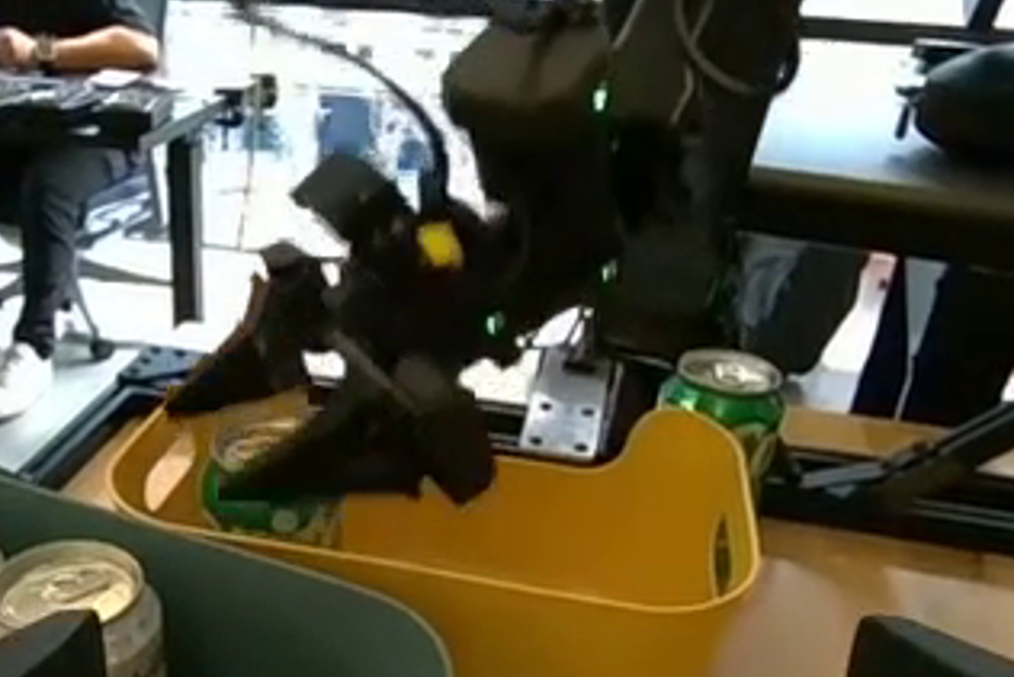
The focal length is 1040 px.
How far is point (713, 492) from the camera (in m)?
0.516
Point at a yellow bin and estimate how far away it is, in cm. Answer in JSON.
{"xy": [598, 617], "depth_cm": 39.5}
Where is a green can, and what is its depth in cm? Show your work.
Location: (720, 383)
Edge pixels: (681, 357), (777, 437)
Apparent size = sqrt((777 - 681)^2 + (437 - 357)^2) = 125 px
Physical size: about 6.7 cm
Distance = focal length * physical size / apparent size = 1040 * 6.7 / 125 = 55.7 cm
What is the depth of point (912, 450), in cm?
64.2
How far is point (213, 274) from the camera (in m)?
2.888
